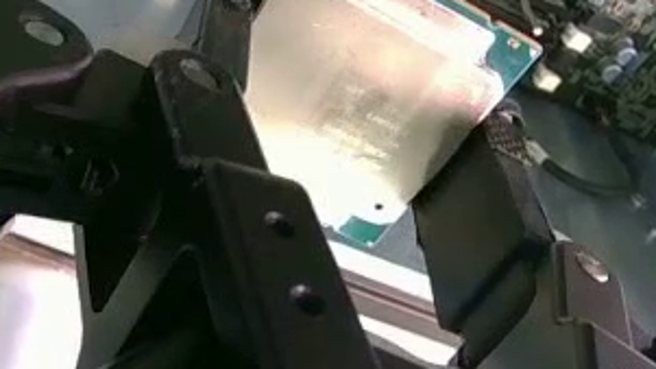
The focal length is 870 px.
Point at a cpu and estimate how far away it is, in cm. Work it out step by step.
Position in the image: (365, 62)
Opposite edges: (251, 32), (456, 149)
Apparent size = √((456 − 251)² + (149 − 32)²) = 236 px
True size ≈ 4.1 cm
Distance = focal length × true size / apparent size = 870 × 4.1 / 236 = 15.1 cm
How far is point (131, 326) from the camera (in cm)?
9.7
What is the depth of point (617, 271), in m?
0.287
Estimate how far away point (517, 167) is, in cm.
14.6
